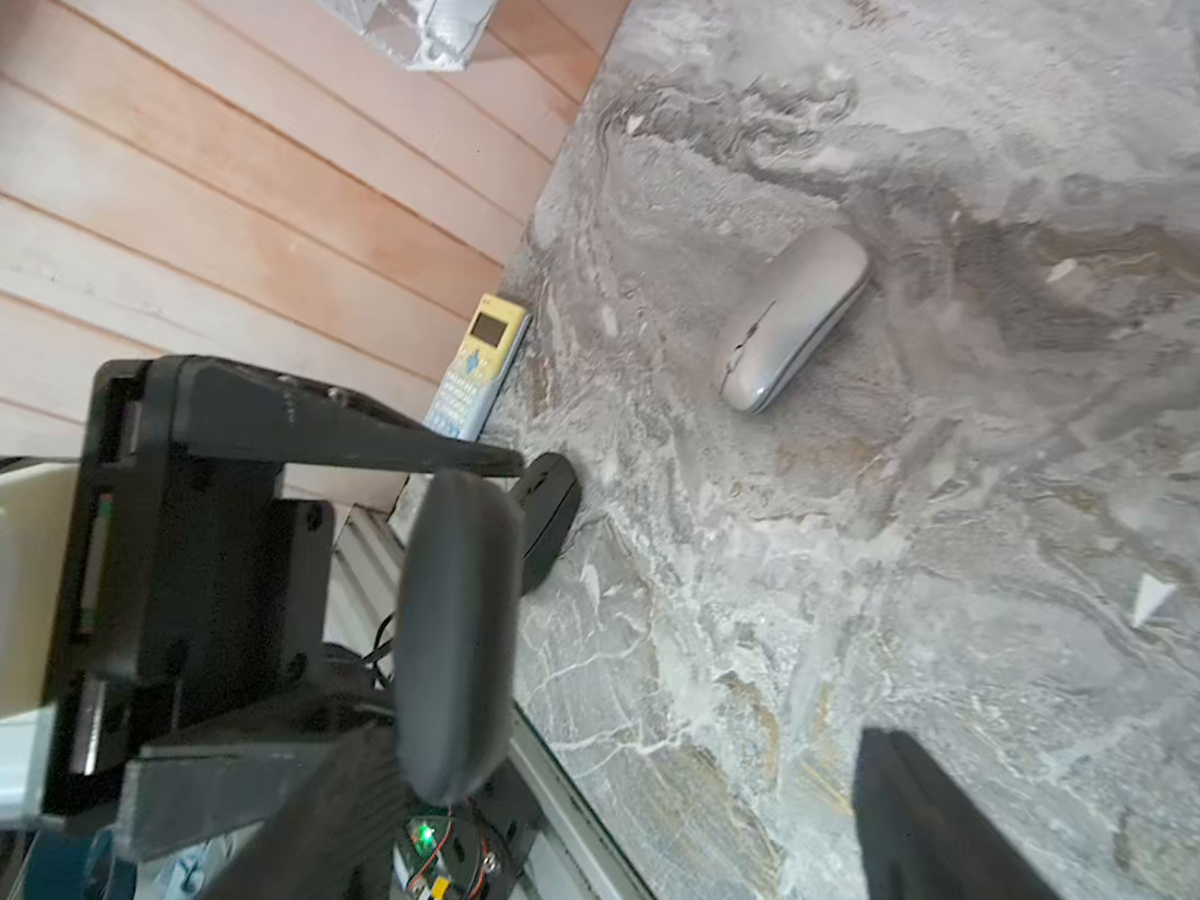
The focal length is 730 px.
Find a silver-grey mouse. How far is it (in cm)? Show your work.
Pixel: (800, 297)
Opposite edges: (721, 395), (849, 235)
Size in the image = √((849 − 721)² + (395 − 235)²) = 205 px
Actual size ≈ 10.9 cm
Distance = focal length × actual size ÷ size in the image = 730 × 10.9 ÷ 205 = 38.8 cm
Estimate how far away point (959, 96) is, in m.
0.396
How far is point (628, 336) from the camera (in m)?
0.535
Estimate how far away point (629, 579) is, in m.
0.449
